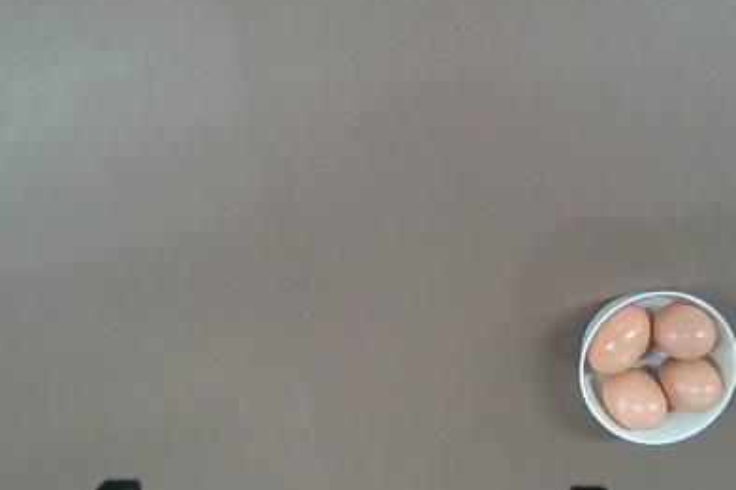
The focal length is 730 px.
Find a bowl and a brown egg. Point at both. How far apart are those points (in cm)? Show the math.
Bowl: pixel (682, 424), depth ~ 55.4 cm
Brown egg: pixel (682, 326), depth ~ 53.1 cm
Offset across the image ~ 7.8 cm
Depth offset = 55.4 - 53.1 = 2.3 cm
Total distance = sqrt(offset across the image**2 + depth offset**2) = sqrt(7.8**2 + 2.3**2) = 8.1 cm
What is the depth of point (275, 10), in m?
0.541
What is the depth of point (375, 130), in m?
0.556
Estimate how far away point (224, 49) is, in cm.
54.6
